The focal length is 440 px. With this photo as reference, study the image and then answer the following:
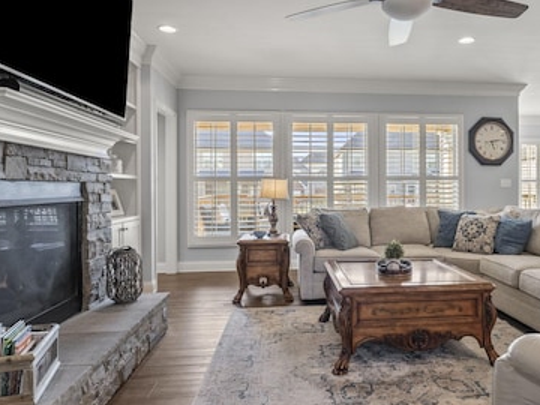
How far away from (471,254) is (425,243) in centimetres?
64

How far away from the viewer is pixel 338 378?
8.64 feet

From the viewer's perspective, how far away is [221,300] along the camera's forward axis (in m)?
4.56

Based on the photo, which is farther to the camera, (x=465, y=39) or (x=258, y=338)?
(x=465, y=39)

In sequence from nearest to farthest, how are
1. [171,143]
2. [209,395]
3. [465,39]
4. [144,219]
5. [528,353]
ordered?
[528,353]
[209,395]
[465,39]
[144,219]
[171,143]

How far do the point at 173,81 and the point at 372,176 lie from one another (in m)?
2.92

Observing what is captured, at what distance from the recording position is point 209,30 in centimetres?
419

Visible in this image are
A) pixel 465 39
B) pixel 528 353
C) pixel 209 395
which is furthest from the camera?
pixel 465 39

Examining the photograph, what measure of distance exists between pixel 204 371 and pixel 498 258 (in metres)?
2.75

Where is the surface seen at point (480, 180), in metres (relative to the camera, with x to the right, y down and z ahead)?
(3.09, -0.32, 6.11)

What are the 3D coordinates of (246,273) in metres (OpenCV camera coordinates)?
(-0.20, 0.69, 4.43)

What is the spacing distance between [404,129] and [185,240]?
11.1 feet

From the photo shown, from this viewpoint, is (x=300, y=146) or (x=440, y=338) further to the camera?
(x=300, y=146)

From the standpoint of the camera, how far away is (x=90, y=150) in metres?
3.19

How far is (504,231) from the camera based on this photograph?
4.16 m

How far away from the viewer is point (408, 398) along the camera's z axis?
2345mm

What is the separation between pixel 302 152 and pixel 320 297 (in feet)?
7.93

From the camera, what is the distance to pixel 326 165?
6083 mm

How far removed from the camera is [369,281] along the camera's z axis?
9.55ft

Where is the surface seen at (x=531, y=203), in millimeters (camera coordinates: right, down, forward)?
(5511, 18, 8660)

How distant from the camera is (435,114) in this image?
238 inches

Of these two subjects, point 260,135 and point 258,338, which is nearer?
point 258,338

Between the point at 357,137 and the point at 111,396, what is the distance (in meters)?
4.51
